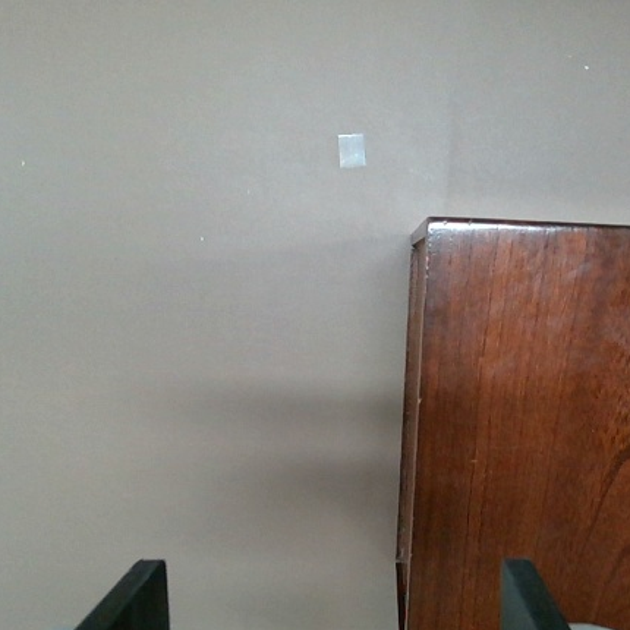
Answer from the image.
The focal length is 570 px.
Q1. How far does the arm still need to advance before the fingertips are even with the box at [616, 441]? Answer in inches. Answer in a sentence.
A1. Projected onto the approach axis, the distance from the fingertips to the box at [616, 441] comes to 7.7 in.

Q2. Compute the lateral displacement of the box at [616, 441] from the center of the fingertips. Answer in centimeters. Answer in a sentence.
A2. The left-right offset of the box at [616, 441] with respect to the end effector is 16.6 cm right.

